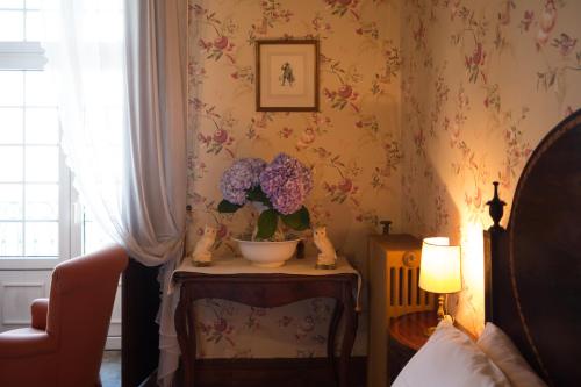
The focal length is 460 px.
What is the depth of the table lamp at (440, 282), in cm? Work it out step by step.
Endpoints: (440, 236), (440, 322)
Real span: about 31.3 cm
Apparent span = 322 - 236 = 86 px
Distance from the camera = focal length * real span / apparent span = 460 * 31.3 / 86 = 167.4 cm
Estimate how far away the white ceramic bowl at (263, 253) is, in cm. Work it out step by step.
Endpoints: (235, 241), (299, 241)
Real span: about 32.6 cm
Apparent span = 299 - 235 = 64 px
Distance from the camera = focal length * real span / apparent span = 460 * 32.6 / 64 = 234.3 cm
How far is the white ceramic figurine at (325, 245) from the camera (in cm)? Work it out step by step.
Endpoints: (322, 226), (327, 268)
Real span: about 21.6 cm
Apparent span = sqrt((327 - 322)^2 + (268 - 226)^2) = 42 px
Distance from the camera = focal length * real span / apparent span = 460 * 21.6 / 42 = 236.6 cm
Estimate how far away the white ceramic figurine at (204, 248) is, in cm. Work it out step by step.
Endpoints: (206, 225), (200, 265)
Real span: about 21.0 cm
Apparent span = sqrt((206 - 200)^2 + (265 - 225)^2) = 40 px
Distance from the camera = focal length * real span / apparent span = 460 * 21.0 / 40 = 241.5 cm
